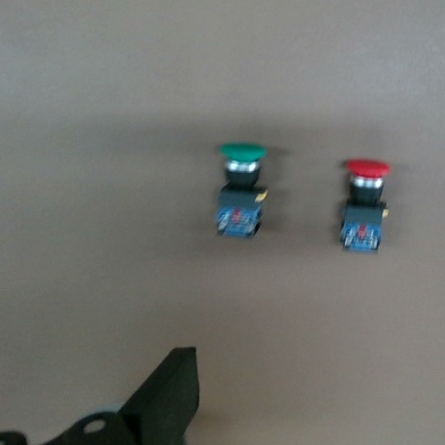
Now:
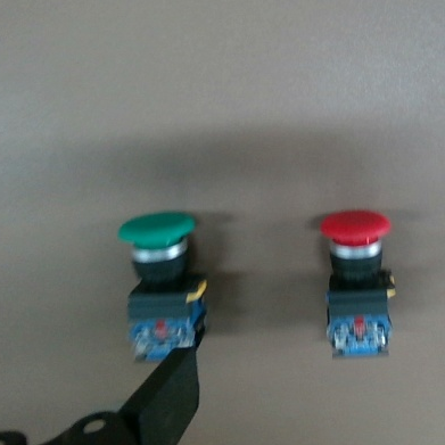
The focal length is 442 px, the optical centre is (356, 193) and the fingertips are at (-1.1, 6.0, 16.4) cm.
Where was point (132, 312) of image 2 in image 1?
[221, 201]
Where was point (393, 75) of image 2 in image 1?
[405, 76]
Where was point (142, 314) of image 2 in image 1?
[227, 203]
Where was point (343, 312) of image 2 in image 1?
[353, 220]
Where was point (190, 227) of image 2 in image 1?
[264, 153]
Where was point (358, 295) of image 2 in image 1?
[364, 210]
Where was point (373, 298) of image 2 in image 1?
[373, 214]
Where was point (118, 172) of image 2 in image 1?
[221, 112]
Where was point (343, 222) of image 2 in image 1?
[360, 163]
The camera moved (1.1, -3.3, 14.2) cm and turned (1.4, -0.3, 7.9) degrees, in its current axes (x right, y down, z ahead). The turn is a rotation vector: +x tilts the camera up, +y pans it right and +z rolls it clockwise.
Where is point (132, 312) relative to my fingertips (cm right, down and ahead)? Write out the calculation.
In image 1: (221, 201)
Lens distortion: small
With the camera's turn undone = (221, 201) rotated by (-1.4, 0.3, -7.9) degrees = (226, 230)
Shift in x = 226 - 132 = 94 px
Pixels from centre = 226 - 356 = -130 px
Depth = (focal length * move right - pixels from centre * move ahead) / shift = (442 * 1.1 - (-130) * 14.2) / 94 = (486.2 - (-1846)) / 94 = 2332.2 / 94 = 24.8 cm
Right of the camera = (x - centre x) * depth / focal length = (132 - 356) * 24.8 / 442 = -12.6 cm
Down from the camera = (y - centre y) * depth / focal length = (312 - 193) * 24.8 / 442 = 6.7 cm
Offset = (right, down, depth) - fingertips = (-12.6, 6.7, 24.8) - (-1.1, 6.0, 16.4) = (-11.5, 0.7, 8.4) cm
If I closed now, would that point be between the fingertips? no
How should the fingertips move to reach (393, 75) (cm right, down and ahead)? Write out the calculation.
In image 1: (405, 76)
Lens distortion: small
With the camera's turn undone = (405, 76) rotated by (-1.4, 0.3, -7.9) degrees = (391, 82)
Shift in y = 82 - 75 = 7 px, too small to triangulate
Depth by eye ~ 24.8 cm
Right of the camera = (x - centre x) * depth / focal length = (393 - 356) * 24.8 / 442 = 2.1 cm
Down from the camera = (y - centre y) * depth / focal length = (75 - 193) * 24.8 / 442 = -6.6 cm
Offset = (right, down, depth) - fingertips = (2.1, -6.6, 24.8) - (-1.1, 6.0, 16.4) = (3.2, -12.6, 8.4) cm
If I closed now, would that point be between the fingertips? no
